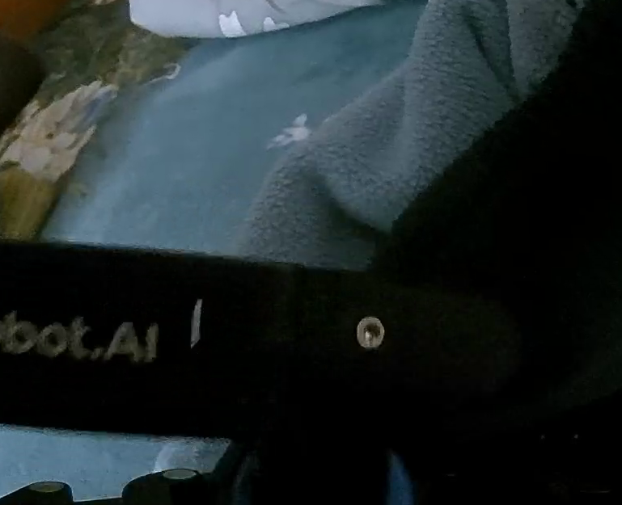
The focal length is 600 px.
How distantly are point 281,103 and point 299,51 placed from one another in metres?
0.064

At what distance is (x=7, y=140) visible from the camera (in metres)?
0.716

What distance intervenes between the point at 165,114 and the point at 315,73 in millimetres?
157

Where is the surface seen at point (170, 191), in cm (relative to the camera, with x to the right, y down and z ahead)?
(-10.6, -4.7, 44.8)

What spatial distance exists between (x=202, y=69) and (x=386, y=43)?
19.7 centimetres

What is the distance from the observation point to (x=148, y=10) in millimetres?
535

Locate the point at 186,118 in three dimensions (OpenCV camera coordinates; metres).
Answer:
(-0.106, -0.116, 0.506)

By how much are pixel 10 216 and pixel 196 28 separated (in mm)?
239

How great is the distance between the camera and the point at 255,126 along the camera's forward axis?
0.444 meters

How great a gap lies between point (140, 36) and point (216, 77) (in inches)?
9.45

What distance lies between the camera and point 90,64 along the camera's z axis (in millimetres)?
728

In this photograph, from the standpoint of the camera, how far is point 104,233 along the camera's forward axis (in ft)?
1.511

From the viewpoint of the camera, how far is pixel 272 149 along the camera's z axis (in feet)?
1.366

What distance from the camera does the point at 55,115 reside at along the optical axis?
2.236 feet

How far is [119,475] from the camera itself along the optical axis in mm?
306

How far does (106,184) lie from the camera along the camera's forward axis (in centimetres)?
50.7

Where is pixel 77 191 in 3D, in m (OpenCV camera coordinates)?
(-0.215, -0.059, 0.530)
